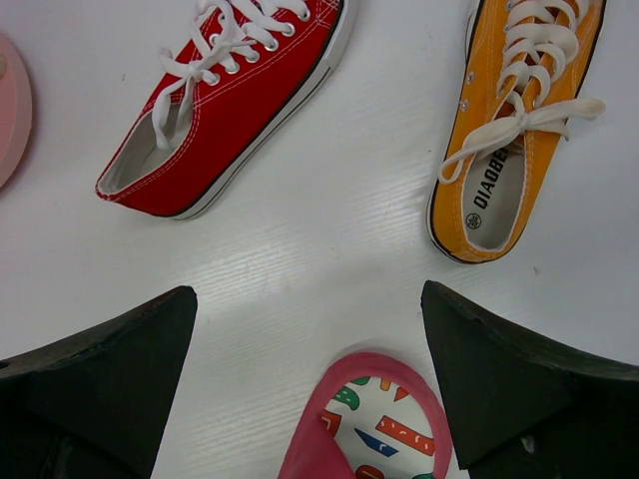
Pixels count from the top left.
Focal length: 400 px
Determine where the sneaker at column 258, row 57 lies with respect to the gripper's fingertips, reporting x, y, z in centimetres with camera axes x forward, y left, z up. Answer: (11.4, 3.7, 14.3)
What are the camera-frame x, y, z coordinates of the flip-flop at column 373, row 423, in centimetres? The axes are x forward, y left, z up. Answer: (26.7, -3.6, -12.3)
